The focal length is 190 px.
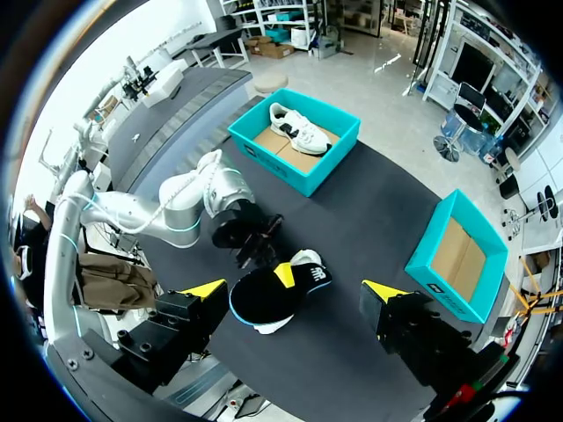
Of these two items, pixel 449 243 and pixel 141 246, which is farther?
pixel 141 246

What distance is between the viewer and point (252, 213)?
32.7cm

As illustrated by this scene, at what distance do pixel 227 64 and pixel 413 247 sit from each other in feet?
13.14

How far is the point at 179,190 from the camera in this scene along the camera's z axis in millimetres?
313

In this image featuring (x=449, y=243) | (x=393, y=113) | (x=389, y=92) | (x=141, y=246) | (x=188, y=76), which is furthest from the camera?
(x=389, y=92)

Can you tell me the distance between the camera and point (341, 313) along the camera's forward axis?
488mm

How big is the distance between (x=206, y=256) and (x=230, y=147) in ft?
1.54

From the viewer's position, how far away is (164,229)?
34.1 centimetres

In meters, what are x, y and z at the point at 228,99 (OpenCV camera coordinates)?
(-0.465, -0.806, 1.032)

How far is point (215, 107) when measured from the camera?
0.99m

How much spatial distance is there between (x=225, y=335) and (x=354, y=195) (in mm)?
651

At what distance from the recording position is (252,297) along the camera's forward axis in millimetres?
212

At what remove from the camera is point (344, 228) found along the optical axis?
0.57 metres

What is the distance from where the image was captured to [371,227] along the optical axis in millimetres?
559

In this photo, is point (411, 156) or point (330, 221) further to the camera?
point (411, 156)

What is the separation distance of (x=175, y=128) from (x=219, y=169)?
89.3 centimetres

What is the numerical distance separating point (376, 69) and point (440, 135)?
152.3 cm

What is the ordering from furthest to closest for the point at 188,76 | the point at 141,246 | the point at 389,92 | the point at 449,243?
the point at 389,92, the point at 188,76, the point at 141,246, the point at 449,243

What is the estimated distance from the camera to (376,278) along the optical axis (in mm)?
507

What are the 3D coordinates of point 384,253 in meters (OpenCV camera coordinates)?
(0.282, 0.118, 0.527)

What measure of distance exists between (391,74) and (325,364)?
343.5 cm

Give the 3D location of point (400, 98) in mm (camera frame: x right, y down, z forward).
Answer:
(1387, -1563, 1776)

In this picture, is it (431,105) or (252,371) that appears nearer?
(252,371)
